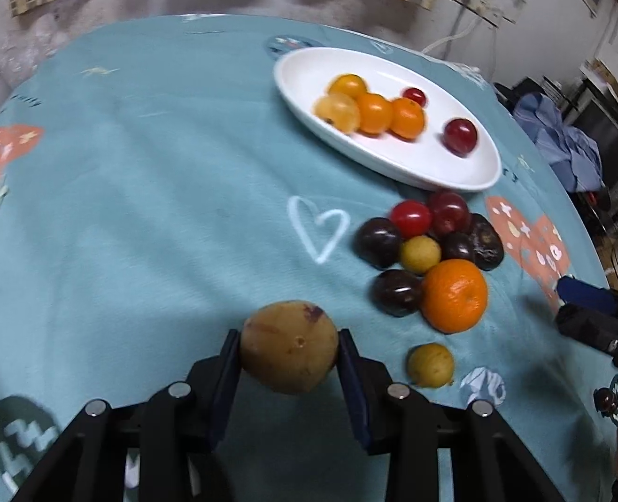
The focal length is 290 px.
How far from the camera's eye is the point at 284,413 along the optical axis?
0.406 ft

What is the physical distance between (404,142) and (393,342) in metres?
0.195

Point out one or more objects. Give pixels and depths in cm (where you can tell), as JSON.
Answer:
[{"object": "blue garment", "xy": [560, 142]}, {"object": "white oval plate", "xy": [382, 162], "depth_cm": 19.1}, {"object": "small yellow fruit", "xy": [430, 364], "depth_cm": 13.6}, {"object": "tan round fruit", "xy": [288, 361], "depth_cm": 9.8}, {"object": "teal cloth", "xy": [146, 175], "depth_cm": 17.4}]

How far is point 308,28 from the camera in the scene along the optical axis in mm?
399

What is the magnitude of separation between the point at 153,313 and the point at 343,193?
0.151m

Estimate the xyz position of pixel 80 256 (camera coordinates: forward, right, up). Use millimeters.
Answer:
(134, -137, -2)

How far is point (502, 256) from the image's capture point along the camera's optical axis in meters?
0.200

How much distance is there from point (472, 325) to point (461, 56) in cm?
124.1

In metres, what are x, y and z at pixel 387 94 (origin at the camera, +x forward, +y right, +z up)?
(0.312, 0.100, 0.195)

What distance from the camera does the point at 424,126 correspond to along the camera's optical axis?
24.8 cm

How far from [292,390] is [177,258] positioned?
0.324ft

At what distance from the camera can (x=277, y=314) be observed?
108 mm

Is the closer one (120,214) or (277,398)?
(277,398)

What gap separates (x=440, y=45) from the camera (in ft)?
2.703

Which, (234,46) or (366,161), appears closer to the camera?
(366,161)

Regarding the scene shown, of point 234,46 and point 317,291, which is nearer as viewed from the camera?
point 317,291

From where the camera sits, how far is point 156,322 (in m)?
0.131

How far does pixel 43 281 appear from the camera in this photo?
0.118m
